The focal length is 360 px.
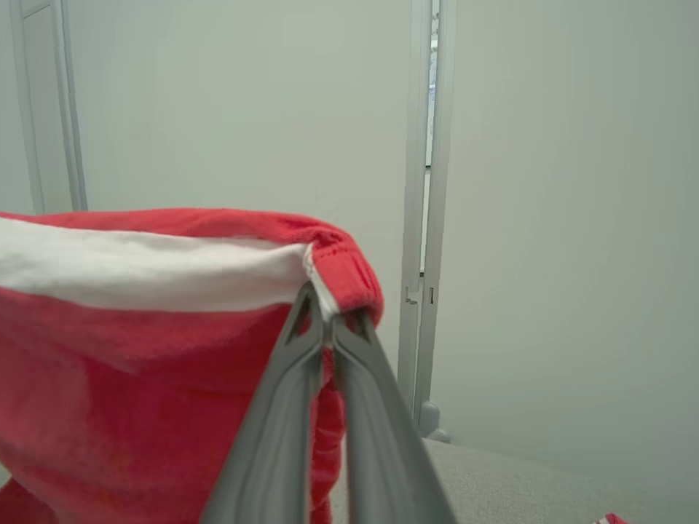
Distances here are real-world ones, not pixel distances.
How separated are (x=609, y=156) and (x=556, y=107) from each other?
0.10m

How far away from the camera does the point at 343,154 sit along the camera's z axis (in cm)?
66.8

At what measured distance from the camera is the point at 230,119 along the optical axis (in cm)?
71.7

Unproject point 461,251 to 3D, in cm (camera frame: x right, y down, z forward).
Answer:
(19.0, -1.8, 64.1)

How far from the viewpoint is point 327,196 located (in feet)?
2.27

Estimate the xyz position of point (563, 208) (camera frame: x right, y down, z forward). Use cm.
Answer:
(32.6, -8.2, 57.8)

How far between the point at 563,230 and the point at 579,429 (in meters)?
0.34

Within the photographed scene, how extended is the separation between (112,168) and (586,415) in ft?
3.69

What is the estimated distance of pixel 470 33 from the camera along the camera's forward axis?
0.57 m

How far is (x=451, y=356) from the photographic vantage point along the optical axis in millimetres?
687

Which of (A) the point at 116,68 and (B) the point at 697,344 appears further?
(A) the point at 116,68

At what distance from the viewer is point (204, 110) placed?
0.73m

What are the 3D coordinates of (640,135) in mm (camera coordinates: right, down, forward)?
(402, -175, 523)

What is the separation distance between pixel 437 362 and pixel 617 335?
0.28 metres

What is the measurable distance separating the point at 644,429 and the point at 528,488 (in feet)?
1.06

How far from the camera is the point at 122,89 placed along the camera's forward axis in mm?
780

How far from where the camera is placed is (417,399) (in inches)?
28.51

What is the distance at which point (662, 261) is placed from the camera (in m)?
0.55

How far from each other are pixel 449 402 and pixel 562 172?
0.45 m

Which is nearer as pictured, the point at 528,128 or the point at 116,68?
the point at 528,128
